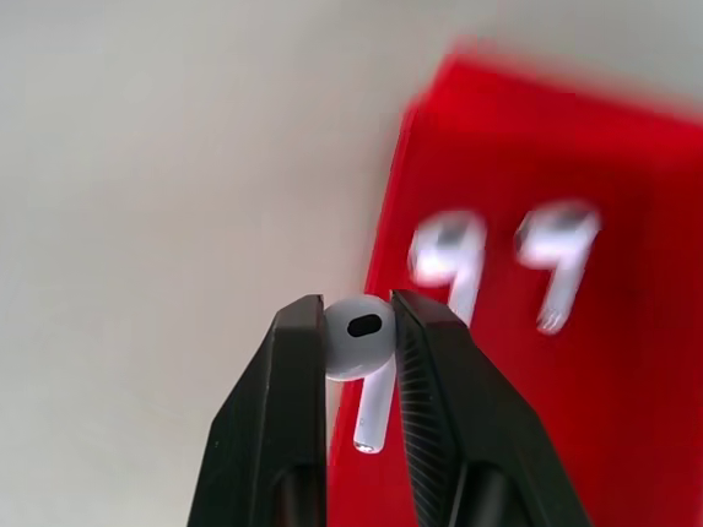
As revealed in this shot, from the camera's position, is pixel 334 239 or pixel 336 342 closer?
pixel 336 342

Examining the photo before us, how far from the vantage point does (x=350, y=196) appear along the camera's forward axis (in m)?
0.183

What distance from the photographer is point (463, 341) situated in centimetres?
7.5

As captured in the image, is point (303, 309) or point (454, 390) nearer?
point (454, 390)

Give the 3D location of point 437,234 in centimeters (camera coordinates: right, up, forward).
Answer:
(3.1, 1.0, 17.7)

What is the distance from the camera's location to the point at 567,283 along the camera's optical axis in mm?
179

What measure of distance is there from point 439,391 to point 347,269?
0.116m

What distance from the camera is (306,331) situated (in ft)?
0.251

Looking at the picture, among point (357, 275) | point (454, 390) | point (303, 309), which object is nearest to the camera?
point (454, 390)

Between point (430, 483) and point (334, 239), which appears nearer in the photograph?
point (430, 483)

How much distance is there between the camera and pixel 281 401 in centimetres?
6.4

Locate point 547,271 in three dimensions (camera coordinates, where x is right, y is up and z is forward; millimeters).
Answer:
(75, -3, 187)

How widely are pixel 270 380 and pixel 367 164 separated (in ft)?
0.430

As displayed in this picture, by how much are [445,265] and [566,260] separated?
4.6 centimetres

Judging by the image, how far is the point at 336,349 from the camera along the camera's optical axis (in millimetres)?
95

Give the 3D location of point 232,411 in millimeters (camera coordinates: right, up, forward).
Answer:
(-17, -21, 67)

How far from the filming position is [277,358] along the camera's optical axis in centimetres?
7.1

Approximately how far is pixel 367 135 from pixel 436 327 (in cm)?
12.4

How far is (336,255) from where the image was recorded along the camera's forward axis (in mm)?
180

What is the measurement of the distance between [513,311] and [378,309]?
0.099 meters

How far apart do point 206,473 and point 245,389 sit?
0.013 m

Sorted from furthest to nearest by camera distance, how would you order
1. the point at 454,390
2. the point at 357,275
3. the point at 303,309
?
the point at 357,275, the point at 303,309, the point at 454,390

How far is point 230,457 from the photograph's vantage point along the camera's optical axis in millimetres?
60
